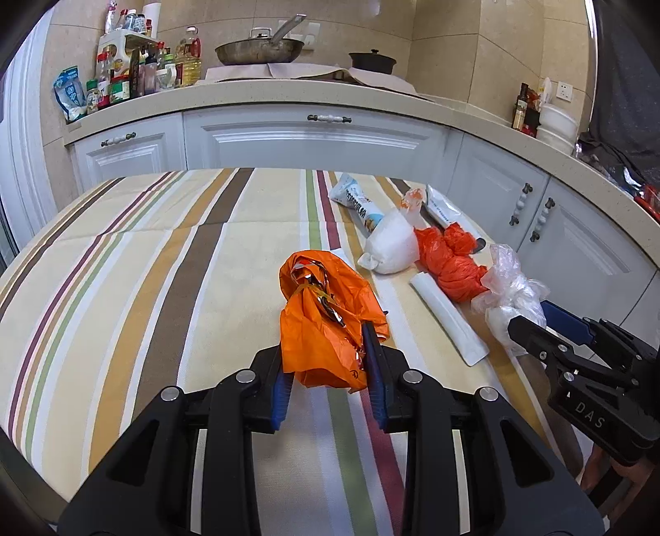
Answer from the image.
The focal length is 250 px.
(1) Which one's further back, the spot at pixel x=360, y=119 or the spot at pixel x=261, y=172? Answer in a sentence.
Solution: Out of the spot at pixel x=360, y=119 and the spot at pixel x=261, y=172, the one further from the camera is the spot at pixel x=360, y=119.
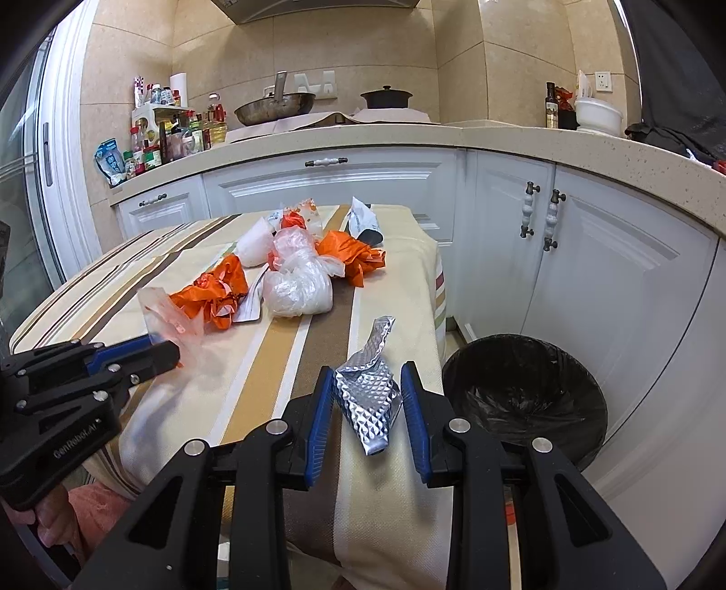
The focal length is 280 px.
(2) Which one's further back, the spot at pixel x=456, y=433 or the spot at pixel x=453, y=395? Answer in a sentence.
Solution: Out of the spot at pixel x=456, y=433 and the spot at pixel x=453, y=395, the one further from the camera is the spot at pixel x=453, y=395.
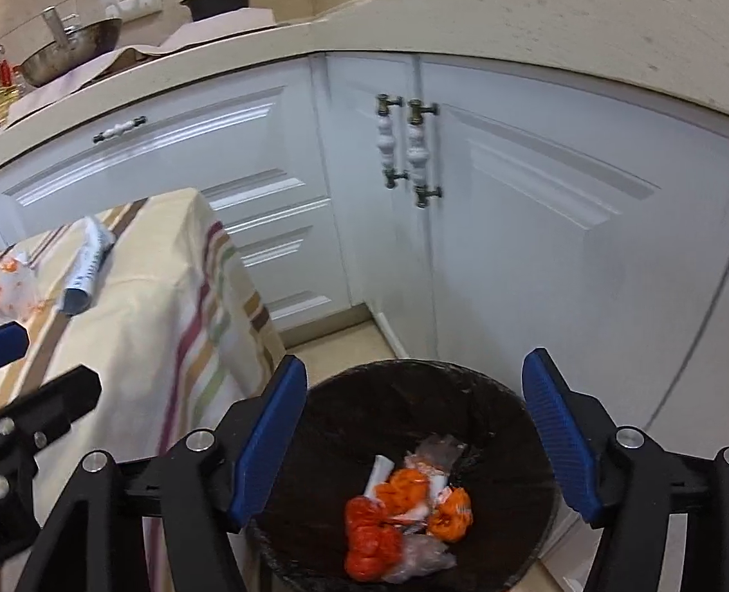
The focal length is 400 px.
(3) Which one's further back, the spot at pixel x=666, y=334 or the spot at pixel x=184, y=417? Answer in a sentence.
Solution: Out of the spot at pixel x=666, y=334 and the spot at pixel x=184, y=417, the one further from the camera is the spot at pixel x=184, y=417.
